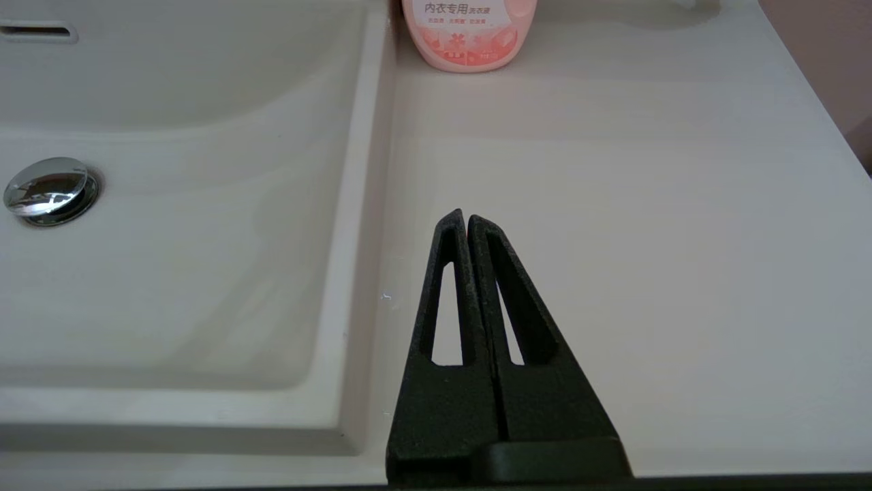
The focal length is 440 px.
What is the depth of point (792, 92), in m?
0.376
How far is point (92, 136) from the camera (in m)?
0.430
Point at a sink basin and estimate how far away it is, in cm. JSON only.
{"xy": [189, 299], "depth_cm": 33.2}
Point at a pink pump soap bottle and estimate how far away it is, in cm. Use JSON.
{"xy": [467, 31], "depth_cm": 35.3}
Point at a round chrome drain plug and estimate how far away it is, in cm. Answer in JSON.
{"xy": [50, 193], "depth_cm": 38.2}
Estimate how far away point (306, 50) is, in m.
0.378
